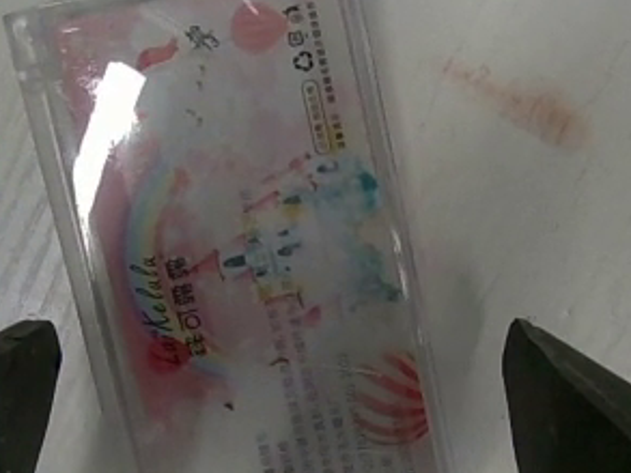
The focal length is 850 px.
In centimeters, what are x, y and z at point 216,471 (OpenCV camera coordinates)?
(-1.9, 4.5, 16.2)

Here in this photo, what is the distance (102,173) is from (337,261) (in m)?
0.05

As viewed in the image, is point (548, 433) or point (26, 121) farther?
point (26, 121)

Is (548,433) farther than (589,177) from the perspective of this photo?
No

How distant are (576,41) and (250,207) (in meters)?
0.07

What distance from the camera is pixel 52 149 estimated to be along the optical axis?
0.16 m

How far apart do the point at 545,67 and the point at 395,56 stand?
0.092 feet

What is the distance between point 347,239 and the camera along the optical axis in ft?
0.51

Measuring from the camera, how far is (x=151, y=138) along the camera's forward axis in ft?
0.51

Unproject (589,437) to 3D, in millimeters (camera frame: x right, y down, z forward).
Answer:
(35, 26, 107)

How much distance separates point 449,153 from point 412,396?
4.6cm

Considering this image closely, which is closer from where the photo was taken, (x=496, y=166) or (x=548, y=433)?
(x=548, y=433)

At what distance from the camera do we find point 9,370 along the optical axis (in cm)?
12.9

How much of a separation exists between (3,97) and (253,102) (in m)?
0.05

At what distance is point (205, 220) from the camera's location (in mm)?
155

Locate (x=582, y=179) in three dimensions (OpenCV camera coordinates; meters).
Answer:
(0.050, -0.011, 0.158)

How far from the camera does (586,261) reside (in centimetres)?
16.0

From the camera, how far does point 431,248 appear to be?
16.0 centimetres

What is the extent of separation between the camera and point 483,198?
0.521ft

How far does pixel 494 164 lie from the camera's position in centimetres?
15.8

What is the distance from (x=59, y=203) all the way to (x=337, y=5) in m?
0.07
